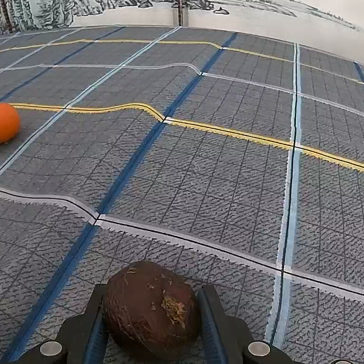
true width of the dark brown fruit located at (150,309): 3 centimeters
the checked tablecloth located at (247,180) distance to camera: 18 centimeters
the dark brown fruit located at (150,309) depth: 10 centimeters
